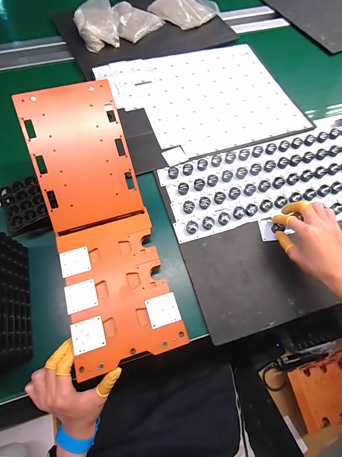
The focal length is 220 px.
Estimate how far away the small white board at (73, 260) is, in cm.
38.4
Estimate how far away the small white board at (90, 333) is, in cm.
33.9
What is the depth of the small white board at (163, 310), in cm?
35.4
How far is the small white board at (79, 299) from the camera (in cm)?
36.1
